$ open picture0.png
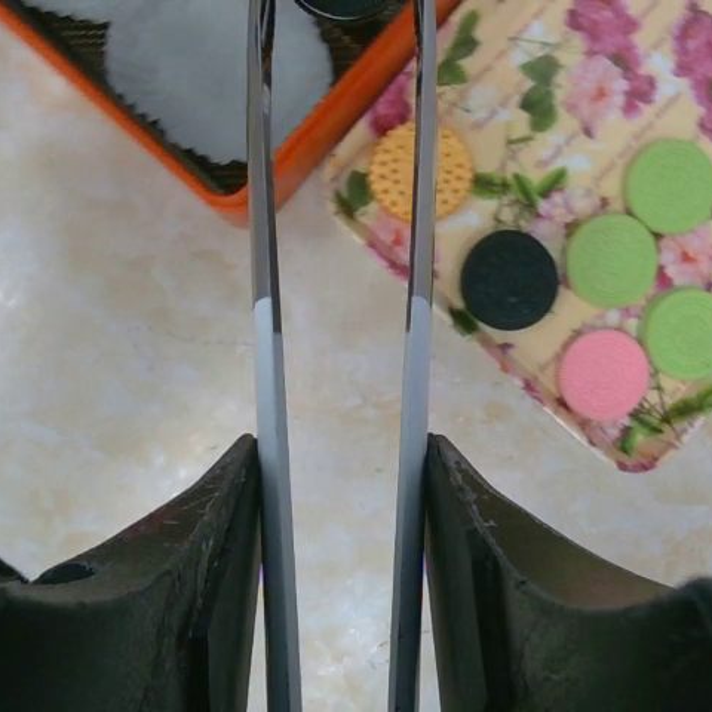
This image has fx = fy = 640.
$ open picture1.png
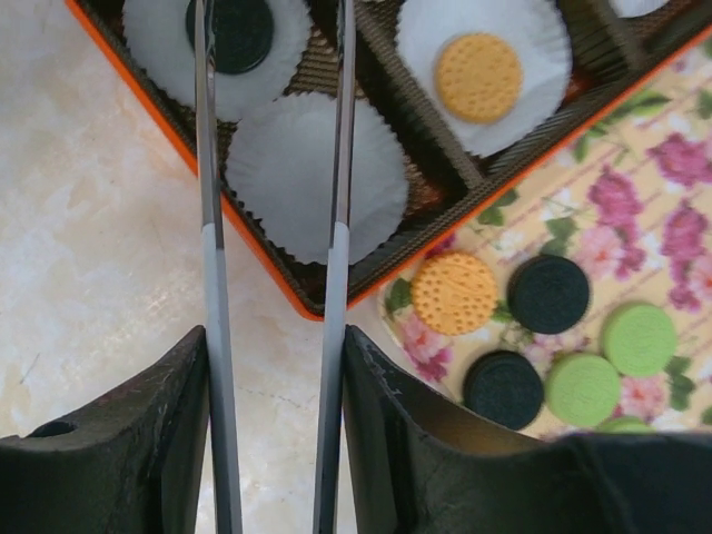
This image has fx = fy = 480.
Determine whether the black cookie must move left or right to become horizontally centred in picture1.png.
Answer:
left
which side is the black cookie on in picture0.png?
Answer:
right
